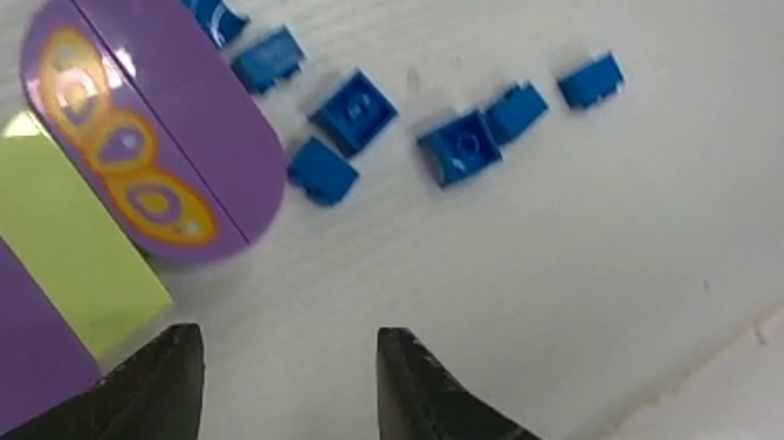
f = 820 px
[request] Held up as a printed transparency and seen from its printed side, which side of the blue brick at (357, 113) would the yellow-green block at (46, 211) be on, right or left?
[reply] Left
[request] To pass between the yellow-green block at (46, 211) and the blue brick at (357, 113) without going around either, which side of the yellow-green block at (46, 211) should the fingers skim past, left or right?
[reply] Right
